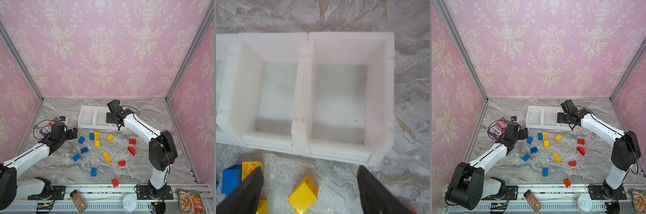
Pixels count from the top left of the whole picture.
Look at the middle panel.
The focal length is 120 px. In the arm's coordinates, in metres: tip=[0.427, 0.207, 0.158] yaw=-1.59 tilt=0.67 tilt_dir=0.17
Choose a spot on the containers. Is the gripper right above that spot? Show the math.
Containers: pixel (339, 151)
Spot straight below the gripper: (317, 152)
Gap right in the picture ≈ 0.033 m
Gap up in the picture ≈ 0.003 m
Picture right, in the arm's axes = (cos(yaw), sin(yaw)) = (cos(-1.59), sin(-1.59)) = (-0.019, -1.000)
Picture up, in the arm's axes = (-sin(yaw), cos(yaw)) = (1.000, -0.019)
Move = gap right × picture right + gap up × picture up = 0.033 × (-0.019, -1.000) + 0.003 × (1.000, -0.019) = (0.002, -0.033) m
Target = tip + move = (0.427, 0.207) + (0.002, -0.033) = (0.429, 0.174) m
Distance to move = √(0.002² + (-0.033)²) = 0.033 m
Lined up (within 0.02 m)? 0.033 ≥ 0.02, so no
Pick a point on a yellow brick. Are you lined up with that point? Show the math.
Yellow brick: pixel (303, 194)
Spot straight below the gripper: (317, 152)
Gap right in the picture ≈ -0.026 m
Gap up in the picture ≈ -0.066 m
Picture right, in the arm's axes = (cos(yaw), sin(yaw)) = (cos(-1.59), sin(-1.59)) = (-0.019, -1.000)
Picture up, in the arm's axes = (-sin(yaw), cos(yaw)) = (1.000, -0.019)
Move = gap right × picture right + gap up × picture up = -0.026 × (-0.019, -1.000) + (-0.066) × (1.000, -0.019) = (-0.066, 0.027) m
Target = tip + move = (0.427, 0.207) + (-0.066, 0.027) = (0.361, 0.234) m
Distance to move = √((-0.066)² + 0.027²) = 0.071 m
Lined up (within 0.02 m)? 0.071 ≥ 0.02, so no
